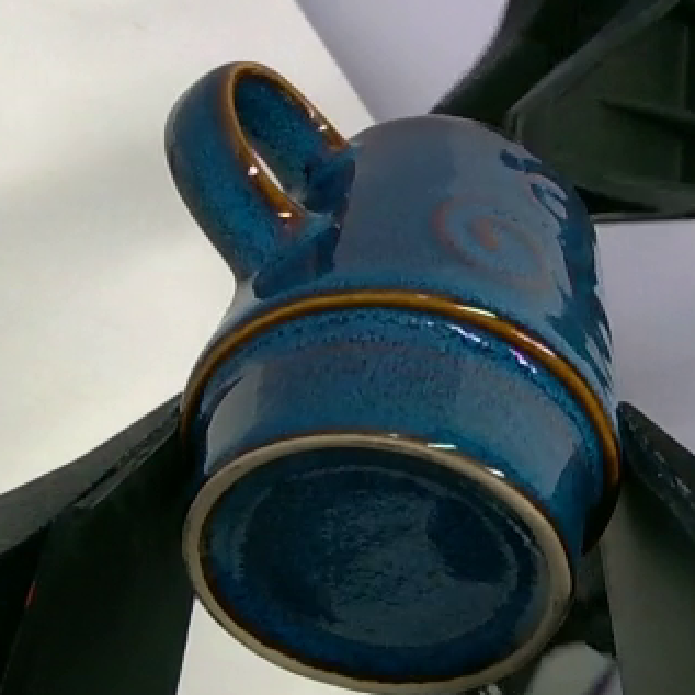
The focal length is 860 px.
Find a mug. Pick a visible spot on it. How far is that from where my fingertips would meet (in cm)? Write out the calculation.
Where the fingertips would meet: pixel (407, 414), depth ≈ 14.9 cm
Mug: pixel (397, 404), depth ≈ 10.1 cm
Ahead = object depth - fingertip depth = 10.1 - 14.9 = -4.8 cm
Right of the fingertips ≈ 0.1 cm
Down from the fingertips ≈ -0.7 cm
Distance = sqrt(ahead^2 + right^2 + down^2) = sqrt((-4.8)^2 + 0.1^2 + (-0.7)^2) = 4.9 cm
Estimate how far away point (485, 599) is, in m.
0.113
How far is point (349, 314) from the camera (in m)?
0.110
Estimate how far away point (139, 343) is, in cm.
53.7
